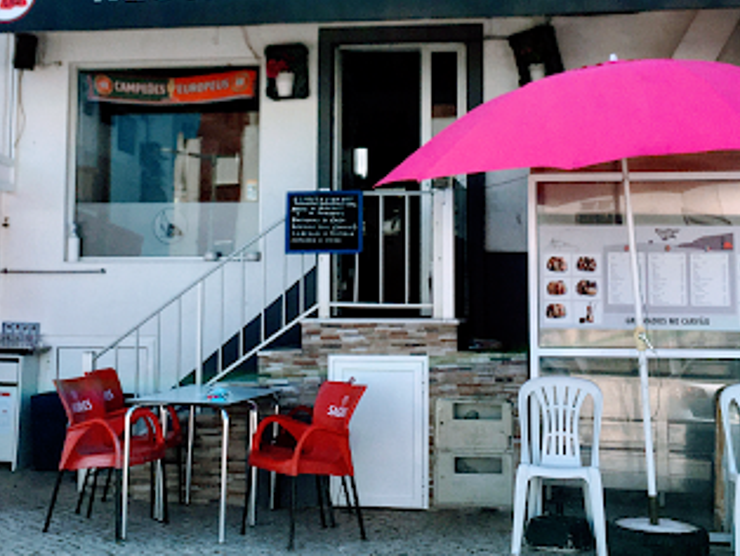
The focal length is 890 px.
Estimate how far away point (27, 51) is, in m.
7.977
